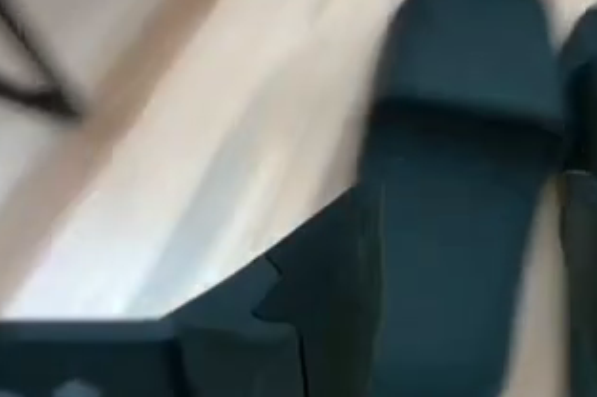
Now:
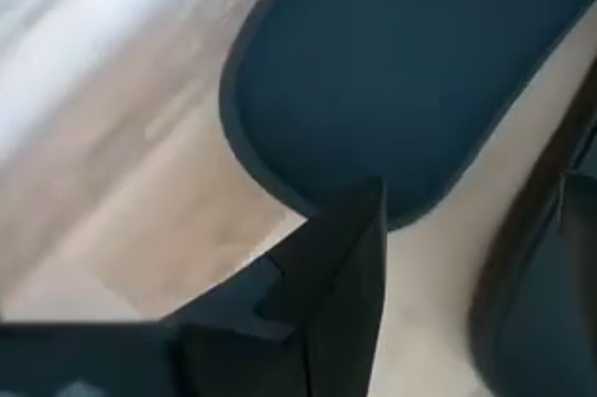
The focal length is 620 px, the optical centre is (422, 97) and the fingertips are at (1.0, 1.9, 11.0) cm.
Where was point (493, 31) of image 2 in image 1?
[484, 248]
